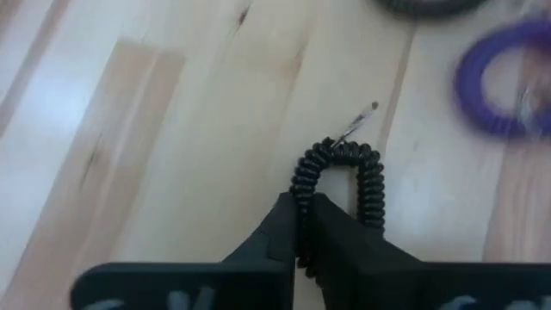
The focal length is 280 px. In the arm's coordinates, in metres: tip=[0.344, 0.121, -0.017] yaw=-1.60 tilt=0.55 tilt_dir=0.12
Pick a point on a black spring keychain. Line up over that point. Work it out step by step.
Black spring keychain: at (340, 176)
Spot straight below the gripper: (302, 204)
Error right in the picture ≈ 0.015 m
Error up in the picture ≈ 0.010 m
Picture right, in the arm's axes = (cos(yaw), sin(yaw)) = (cos(-1.60), sin(-1.60)) = (-0.029, -1.000)
Picture up, in the arm's axes = (-sin(yaw), cos(yaw)) = (1.000, -0.029)
Move = error right × picture right + error up × picture up = 0.015 × (-0.029, -1.000) + 0.010 × (1.000, -0.029) = (0.010, -0.015) m
Target = tip + move = (0.344, 0.121) + (0.010, -0.015) = (0.354, 0.106) m
Length of the move = √(0.010² + (-0.015)²) = 0.018 m
Already lined up (within 0.02 m)? 0.018 < 0.02, so yes
